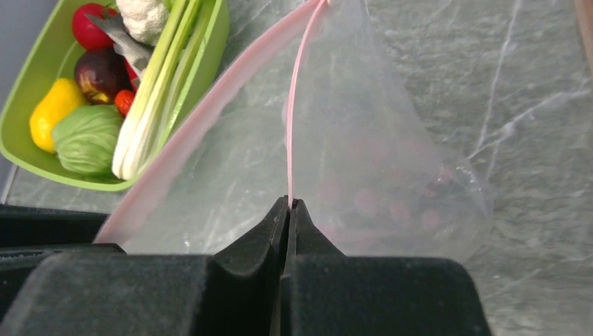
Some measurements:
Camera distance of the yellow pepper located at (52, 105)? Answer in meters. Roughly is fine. 0.45 meters.
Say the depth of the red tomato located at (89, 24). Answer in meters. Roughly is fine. 0.45 meters.
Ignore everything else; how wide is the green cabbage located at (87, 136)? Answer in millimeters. 83 millimeters.
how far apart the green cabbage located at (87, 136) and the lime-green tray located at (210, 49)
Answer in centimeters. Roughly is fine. 20 centimeters.
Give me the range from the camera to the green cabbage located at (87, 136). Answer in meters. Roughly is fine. 0.39 meters.
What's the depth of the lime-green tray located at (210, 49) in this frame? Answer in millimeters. 416 millimeters.
